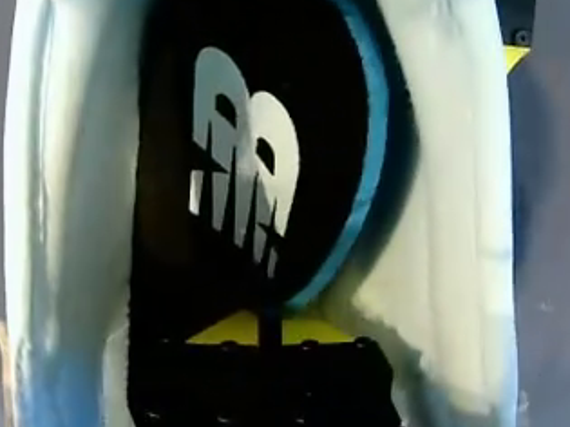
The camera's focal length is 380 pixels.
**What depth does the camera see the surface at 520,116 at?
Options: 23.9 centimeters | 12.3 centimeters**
12.3 centimeters

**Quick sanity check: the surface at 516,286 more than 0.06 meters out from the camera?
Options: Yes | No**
Yes

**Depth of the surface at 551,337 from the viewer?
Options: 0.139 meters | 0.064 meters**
0.139 meters

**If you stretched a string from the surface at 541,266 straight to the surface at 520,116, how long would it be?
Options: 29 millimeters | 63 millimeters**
63 millimeters

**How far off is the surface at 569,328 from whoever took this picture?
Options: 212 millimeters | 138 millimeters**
138 millimeters

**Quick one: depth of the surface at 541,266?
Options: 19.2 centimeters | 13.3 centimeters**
13.3 centimeters

